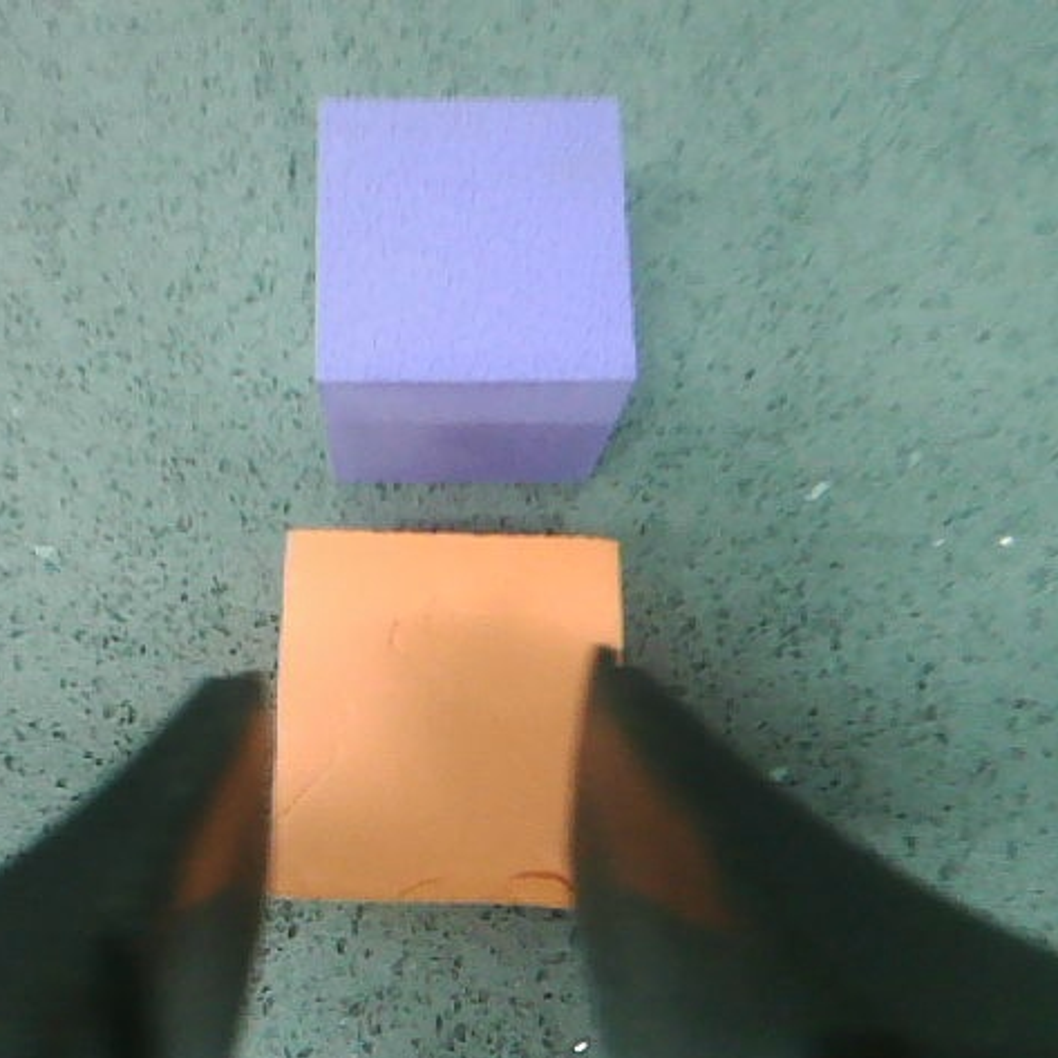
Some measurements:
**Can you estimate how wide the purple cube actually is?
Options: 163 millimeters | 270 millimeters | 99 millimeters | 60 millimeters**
60 millimeters

